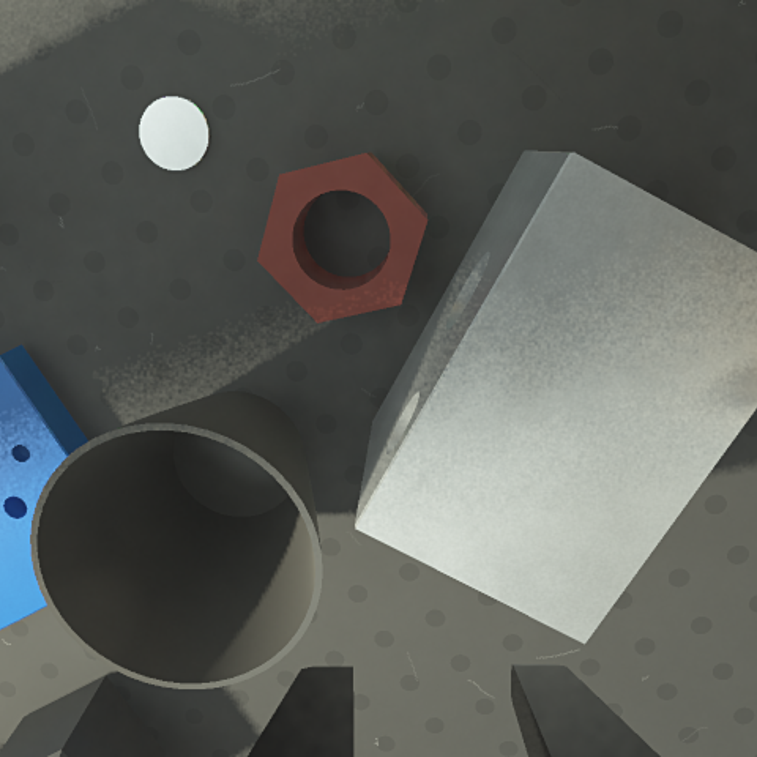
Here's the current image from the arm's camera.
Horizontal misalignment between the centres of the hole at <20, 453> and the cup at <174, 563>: 61 mm
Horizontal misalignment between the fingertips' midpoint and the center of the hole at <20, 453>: 119 mm
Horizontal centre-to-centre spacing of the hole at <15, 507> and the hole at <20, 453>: 18 mm
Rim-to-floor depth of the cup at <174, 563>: 62 mm
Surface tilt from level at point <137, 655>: 80 deg
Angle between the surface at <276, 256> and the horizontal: 0 deg
